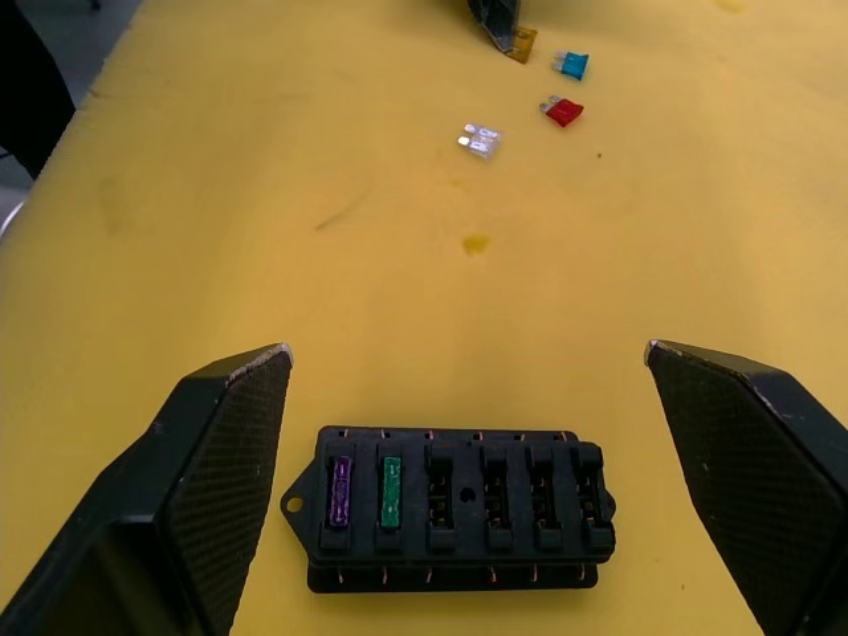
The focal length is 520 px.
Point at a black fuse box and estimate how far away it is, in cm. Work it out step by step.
Pixel: (395, 509)
Endpoints: (282, 509), (614, 509)
Apparent span = 614 - 282 = 332 px
True span: about 10.6 cm
Depth = focal length * true span / apparent span = 520 * 10.6 / 332 = 16.6 cm
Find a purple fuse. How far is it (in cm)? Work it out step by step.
Pixel: (339, 493)
Endpoints: (339, 526), (342, 456)
Apparent span = sqrt((342 - 339)^2 + (526 - 456)^2) = 70 px
True span: about 2.0 cm
Depth = focal length * true span / apparent span = 520 * 2.0 / 70 = 14.9 cm
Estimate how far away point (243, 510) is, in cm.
7.7
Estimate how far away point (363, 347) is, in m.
0.20
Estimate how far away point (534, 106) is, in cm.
28.6
